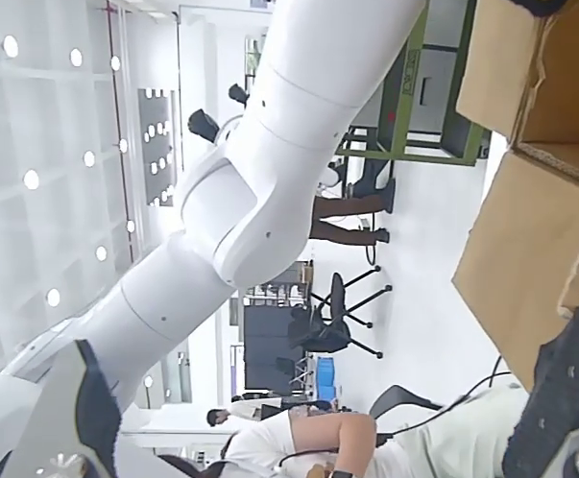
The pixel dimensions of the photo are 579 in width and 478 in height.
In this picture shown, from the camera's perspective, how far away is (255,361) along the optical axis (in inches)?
178.20

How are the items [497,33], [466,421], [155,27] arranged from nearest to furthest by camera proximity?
[497,33], [466,421], [155,27]

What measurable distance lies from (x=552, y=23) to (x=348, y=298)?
3.79 m

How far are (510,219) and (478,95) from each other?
0.12 m

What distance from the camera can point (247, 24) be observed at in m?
6.62

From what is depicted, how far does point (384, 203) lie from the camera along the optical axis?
3380mm

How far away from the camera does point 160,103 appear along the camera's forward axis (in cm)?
710.0

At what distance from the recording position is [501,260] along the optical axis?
34.4cm

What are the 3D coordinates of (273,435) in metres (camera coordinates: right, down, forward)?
(-0.048, 0.448, 1.010)

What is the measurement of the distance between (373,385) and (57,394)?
3691 mm

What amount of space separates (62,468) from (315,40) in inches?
11.24

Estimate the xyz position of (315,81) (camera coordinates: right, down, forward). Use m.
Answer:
(0.016, -0.105, 0.325)

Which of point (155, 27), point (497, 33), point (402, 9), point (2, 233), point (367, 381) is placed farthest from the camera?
point (155, 27)

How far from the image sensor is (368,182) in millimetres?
3413

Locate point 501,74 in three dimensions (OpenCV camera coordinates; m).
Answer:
(0.169, -0.134, 0.375)

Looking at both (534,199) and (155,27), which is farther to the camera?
(155,27)

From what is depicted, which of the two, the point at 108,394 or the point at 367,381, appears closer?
the point at 108,394

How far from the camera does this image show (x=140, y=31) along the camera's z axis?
7.00 metres

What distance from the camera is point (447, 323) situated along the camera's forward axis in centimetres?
236.0

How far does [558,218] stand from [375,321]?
3558 mm

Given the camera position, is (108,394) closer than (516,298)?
Yes

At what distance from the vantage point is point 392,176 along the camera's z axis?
3.40 meters

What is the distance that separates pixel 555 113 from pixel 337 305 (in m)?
3.26
